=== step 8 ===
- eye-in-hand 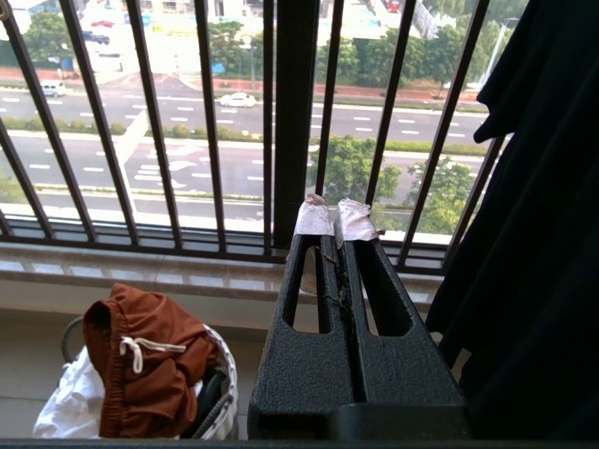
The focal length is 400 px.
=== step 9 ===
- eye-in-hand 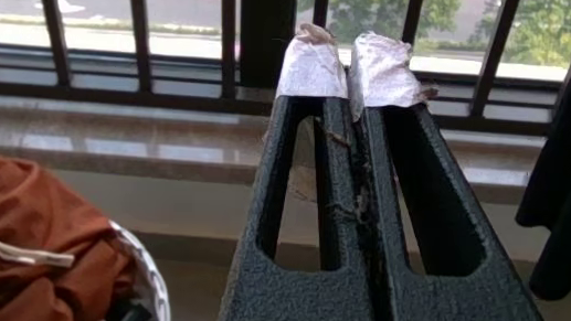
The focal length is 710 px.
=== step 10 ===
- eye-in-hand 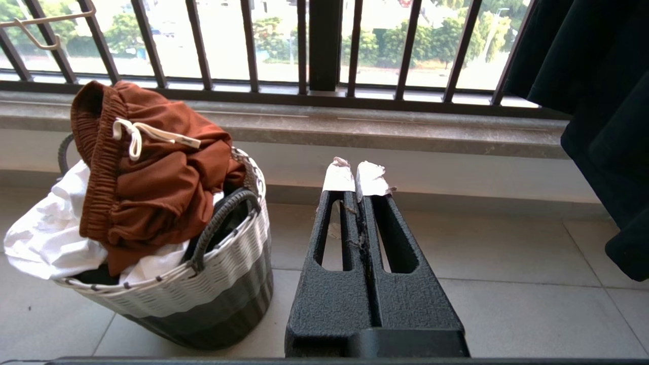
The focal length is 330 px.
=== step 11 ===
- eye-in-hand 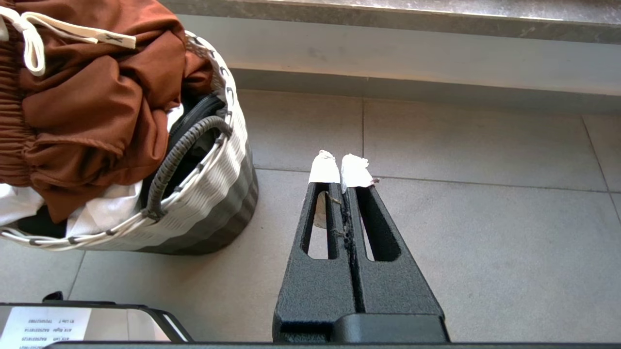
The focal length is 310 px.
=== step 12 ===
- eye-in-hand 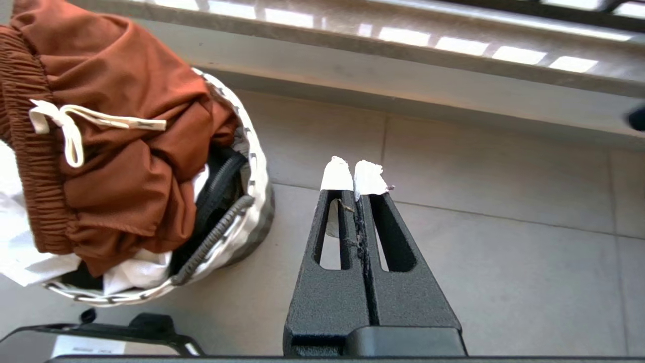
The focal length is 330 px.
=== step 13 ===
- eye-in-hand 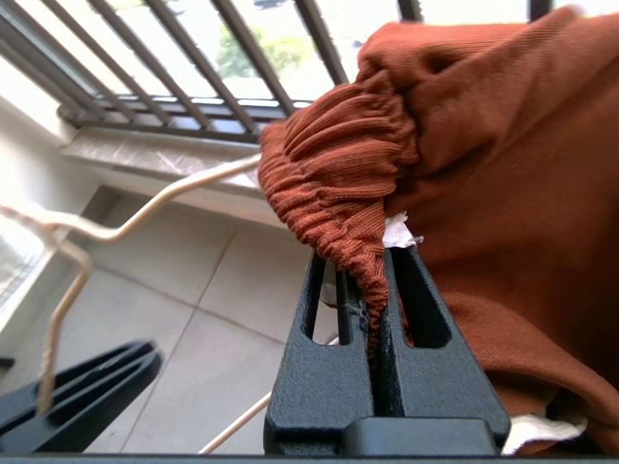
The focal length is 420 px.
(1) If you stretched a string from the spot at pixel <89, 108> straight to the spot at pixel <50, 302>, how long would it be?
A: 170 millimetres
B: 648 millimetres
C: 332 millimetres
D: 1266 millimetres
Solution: B
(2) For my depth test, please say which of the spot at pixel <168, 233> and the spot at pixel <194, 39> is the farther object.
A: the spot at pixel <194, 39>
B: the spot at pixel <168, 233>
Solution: B
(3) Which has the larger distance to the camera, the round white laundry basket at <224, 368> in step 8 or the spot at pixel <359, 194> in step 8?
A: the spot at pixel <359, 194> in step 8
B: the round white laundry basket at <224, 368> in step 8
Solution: A
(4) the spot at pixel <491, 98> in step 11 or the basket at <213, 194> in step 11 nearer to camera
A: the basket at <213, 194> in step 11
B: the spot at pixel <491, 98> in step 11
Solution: A
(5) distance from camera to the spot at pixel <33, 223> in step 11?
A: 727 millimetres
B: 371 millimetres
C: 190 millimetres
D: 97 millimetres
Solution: B
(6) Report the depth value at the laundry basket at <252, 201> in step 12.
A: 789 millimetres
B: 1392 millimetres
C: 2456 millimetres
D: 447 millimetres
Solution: D
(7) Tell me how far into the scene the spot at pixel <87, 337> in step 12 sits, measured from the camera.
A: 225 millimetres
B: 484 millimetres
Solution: B
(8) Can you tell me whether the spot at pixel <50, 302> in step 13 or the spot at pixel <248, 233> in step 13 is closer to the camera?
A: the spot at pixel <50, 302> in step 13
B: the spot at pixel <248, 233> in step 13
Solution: B
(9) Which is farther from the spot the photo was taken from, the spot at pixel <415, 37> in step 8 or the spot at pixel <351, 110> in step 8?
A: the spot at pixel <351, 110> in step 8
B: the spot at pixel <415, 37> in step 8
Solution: A
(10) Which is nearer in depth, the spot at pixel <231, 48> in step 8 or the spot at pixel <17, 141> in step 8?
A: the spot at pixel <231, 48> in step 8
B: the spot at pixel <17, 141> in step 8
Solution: A
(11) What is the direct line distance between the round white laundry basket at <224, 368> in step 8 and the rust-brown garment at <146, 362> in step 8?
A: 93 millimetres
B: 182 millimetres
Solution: B
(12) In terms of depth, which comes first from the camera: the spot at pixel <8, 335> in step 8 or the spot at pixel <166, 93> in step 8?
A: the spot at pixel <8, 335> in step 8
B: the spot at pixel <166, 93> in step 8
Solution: B
